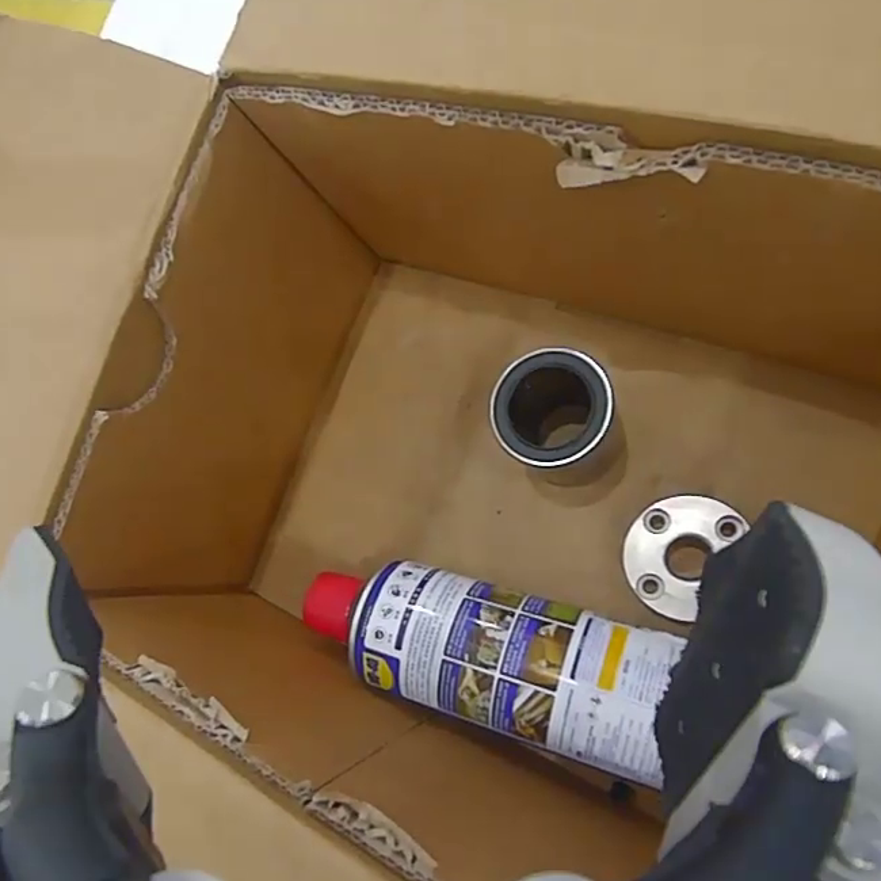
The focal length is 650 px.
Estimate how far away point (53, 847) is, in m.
0.065
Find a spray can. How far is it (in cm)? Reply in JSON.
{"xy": [502, 655], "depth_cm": 27.3}
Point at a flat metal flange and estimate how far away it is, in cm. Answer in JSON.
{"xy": [674, 563], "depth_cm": 29.5}
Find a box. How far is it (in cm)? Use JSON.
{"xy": [639, 255], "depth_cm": 25.2}
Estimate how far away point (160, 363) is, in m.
0.278
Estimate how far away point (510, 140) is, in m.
0.209
